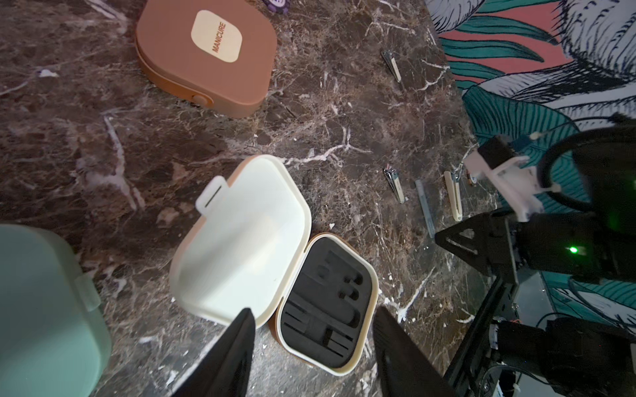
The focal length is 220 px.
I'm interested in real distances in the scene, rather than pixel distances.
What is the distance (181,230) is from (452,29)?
2.290 ft

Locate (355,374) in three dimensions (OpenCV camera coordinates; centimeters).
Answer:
(4.8, 18.8, 24.4)

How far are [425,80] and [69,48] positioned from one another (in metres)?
0.502

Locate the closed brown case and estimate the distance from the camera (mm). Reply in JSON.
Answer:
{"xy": [206, 51], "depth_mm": 192}

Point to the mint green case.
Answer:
(41, 309)

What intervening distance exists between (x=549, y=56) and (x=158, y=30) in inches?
25.77

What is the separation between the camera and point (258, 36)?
22.2 centimetres

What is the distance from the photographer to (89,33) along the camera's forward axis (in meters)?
0.174

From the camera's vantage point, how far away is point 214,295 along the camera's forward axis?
0.144 m

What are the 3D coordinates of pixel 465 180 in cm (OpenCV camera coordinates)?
(31.1, -2.3, 45.2)

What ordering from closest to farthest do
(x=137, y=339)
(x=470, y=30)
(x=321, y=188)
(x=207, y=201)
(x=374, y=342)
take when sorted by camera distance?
(x=374, y=342) → (x=207, y=201) → (x=137, y=339) → (x=321, y=188) → (x=470, y=30)

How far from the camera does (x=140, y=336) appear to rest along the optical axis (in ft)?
0.518

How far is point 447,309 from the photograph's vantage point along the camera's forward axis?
1.138ft

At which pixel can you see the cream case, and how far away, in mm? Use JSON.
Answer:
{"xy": [241, 241], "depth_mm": 157}

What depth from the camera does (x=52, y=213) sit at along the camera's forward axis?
0.480ft

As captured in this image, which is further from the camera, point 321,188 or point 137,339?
point 321,188

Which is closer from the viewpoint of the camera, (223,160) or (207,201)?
(207,201)

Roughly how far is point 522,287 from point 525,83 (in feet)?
1.354

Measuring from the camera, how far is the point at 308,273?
0.221m

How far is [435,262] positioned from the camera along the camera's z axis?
35.3 cm
